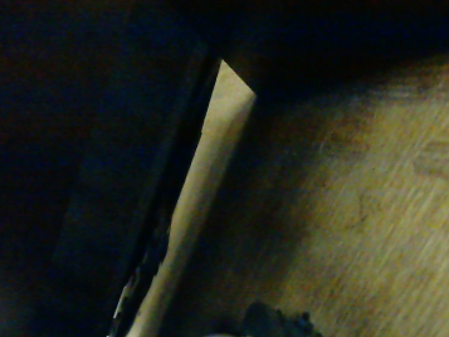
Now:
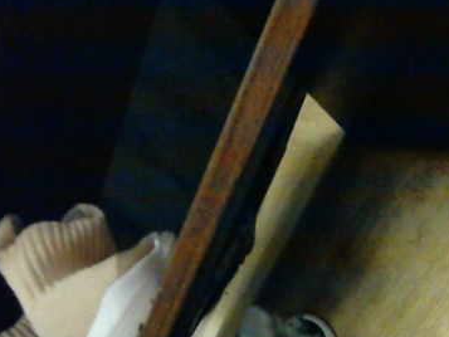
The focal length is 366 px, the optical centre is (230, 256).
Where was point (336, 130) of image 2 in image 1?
[247, 96]
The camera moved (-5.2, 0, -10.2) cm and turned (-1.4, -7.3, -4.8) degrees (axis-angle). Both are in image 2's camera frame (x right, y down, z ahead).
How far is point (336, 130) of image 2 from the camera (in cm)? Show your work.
Same point in image 1: (247, 96)
Lens distortion: small
Without the rotation = (247, 96) rotated by (1.4, 7.3, 4.8) degrees = (309, 86)
Parallax in y = 86 - 130 = -44 px
Pixels from centre = 86 - 256 = -170 px
Depth = (focal length * move down - pixels from centre * move ahead) / parallax = (366 * 0 - (-170) * (-10.2)) / (-44) = (0 - 1734) / (-44) = -1734 / (-44) = 39.4 cm
